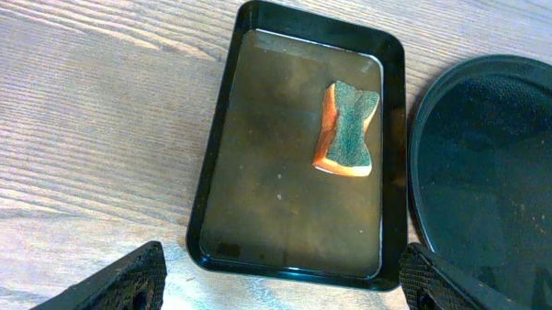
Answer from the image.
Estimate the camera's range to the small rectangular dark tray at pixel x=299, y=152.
0.309 meters
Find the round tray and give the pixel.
x=501, y=171
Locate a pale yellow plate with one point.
There isn't a pale yellow plate in this view.
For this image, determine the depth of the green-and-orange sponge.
0.297 meters
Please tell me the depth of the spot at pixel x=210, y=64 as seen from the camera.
0.324 meters
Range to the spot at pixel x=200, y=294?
0.256 meters
